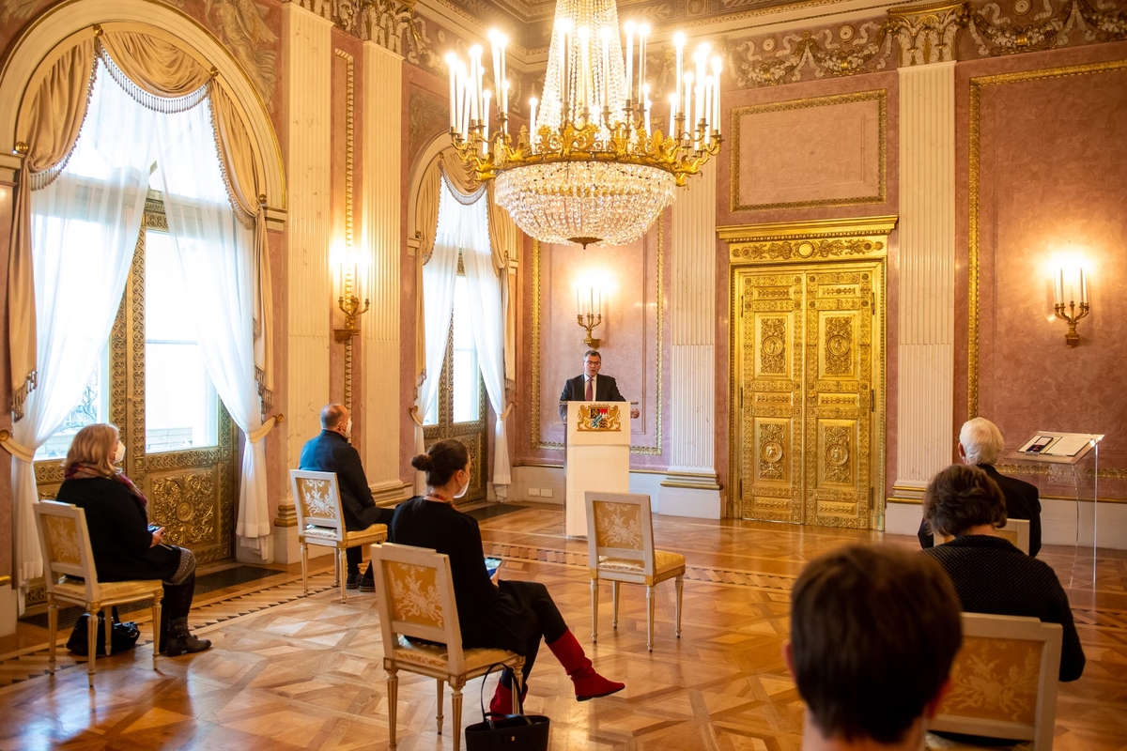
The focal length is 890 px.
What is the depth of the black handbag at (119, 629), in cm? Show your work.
Edge pixels: (66, 644), (139, 631)
True size ≈ 37.7 cm
Apparent size = sqrt((139 - 66)^2 + (644 - 631)^2) = 74 px
Distance = focal length * true size / apparent size = 890 * 37.7 / 74 = 453.4 cm
